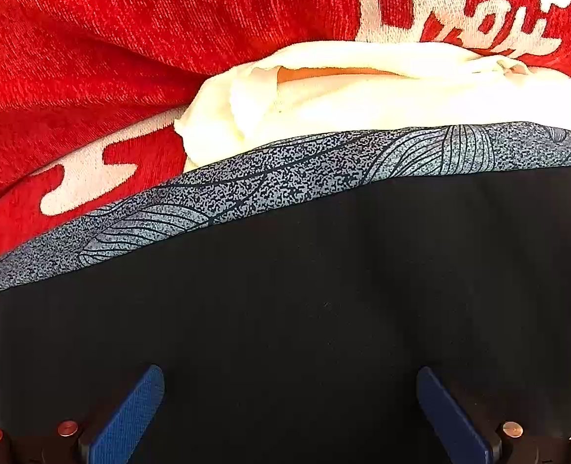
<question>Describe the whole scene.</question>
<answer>A large piece of black fabric with a grey patterned edge fills most of the view. Behind it are a crumpled pale cream item and a red cloth with whitish designs. Two gripper fingers reach in from the bottom corners.</answer>
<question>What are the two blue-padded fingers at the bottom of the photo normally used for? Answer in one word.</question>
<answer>Gripping</answer>
<question>Depth to the point at (309,358), please. [cm] Number only.</question>
<answer>11.1</answer>
<question>Compute the depth of the red blanket at (87,62) in camera coordinates. [cm] Number only.</question>
<answer>13.0</answer>
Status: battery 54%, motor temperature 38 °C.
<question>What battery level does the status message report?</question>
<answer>The battery level is 54%.</answer>
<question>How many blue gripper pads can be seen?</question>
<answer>There are two blue gripper pads.</answer>
